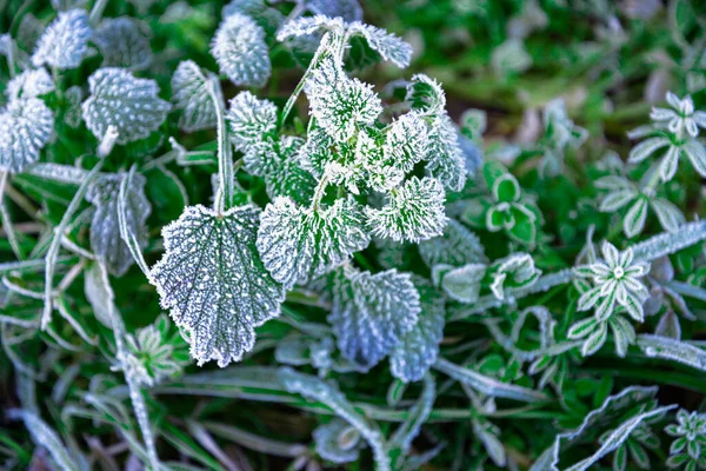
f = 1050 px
<question>Range to the point at (34,103) in mm?</question>
<answer>294 millimeters</answer>
<question>what depth is the small green leaflet located at (217,282) at
Answer in mm.</question>
<answer>266 millimeters</answer>
<question>what depth is the point at (155,367) at
Answer in mm.</question>
<answer>304 millimeters</answer>
<question>Estimate depth: the point at (128,128). Answer in mm.</question>
<answer>295 millimeters</answer>
